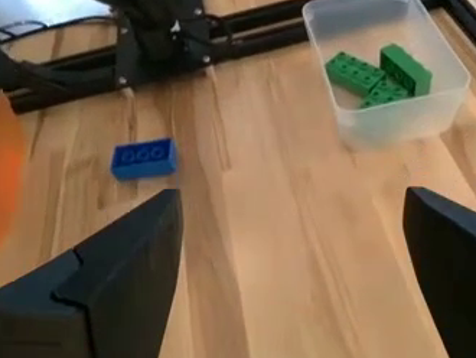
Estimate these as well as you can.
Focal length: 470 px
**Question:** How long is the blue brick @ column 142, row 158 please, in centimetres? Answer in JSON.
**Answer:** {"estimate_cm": 7.1}

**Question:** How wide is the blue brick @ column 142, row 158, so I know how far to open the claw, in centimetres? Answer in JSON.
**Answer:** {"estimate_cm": 3.7}

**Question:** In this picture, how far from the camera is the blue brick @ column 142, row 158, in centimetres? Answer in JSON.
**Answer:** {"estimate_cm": 49.3}

